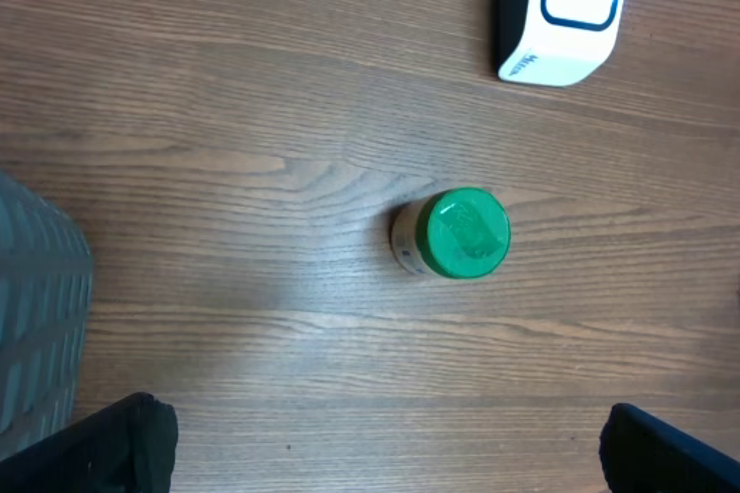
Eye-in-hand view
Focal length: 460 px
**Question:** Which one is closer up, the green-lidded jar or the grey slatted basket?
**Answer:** The grey slatted basket is the nearer one.

